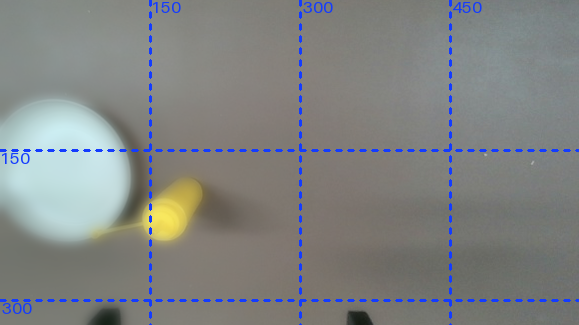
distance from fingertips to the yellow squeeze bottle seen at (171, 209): 0.253m
